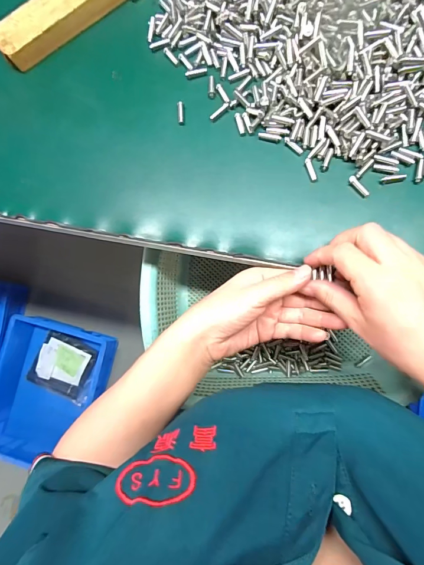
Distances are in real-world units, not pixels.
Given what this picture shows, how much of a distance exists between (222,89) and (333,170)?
0.431ft

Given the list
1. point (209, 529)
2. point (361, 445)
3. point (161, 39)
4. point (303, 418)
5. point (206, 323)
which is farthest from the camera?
point (161, 39)

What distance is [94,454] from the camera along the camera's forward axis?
11.71 inches

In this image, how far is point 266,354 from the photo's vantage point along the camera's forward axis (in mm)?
427

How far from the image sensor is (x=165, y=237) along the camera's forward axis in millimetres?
318

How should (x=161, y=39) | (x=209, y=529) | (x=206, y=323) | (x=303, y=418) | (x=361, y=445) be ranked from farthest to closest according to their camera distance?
(x=161, y=39)
(x=206, y=323)
(x=303, y=418)
(x=361, y=445)
(x=209, y=529)

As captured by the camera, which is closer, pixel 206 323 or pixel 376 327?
pixel 376 327

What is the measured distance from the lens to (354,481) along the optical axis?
0.192 meters

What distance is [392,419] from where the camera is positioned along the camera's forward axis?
229 mm

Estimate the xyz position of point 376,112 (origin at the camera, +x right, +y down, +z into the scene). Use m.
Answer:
(0.145, -0.149, 0.301)

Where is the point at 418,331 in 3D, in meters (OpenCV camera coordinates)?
(0.138, 0.032, 0.227)

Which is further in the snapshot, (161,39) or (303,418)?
(161,39)

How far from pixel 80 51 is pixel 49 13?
3.9 cm

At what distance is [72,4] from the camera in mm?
338

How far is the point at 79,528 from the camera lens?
19.2cm

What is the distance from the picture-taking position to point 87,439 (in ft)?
1.001

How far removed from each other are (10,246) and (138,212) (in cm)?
119.7

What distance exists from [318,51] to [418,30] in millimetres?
84

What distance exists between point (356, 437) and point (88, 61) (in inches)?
16.31

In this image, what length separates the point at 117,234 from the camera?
32.7cm

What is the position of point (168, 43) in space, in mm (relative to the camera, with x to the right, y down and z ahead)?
(-44, -237, 339)

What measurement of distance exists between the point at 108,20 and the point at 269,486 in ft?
1.440
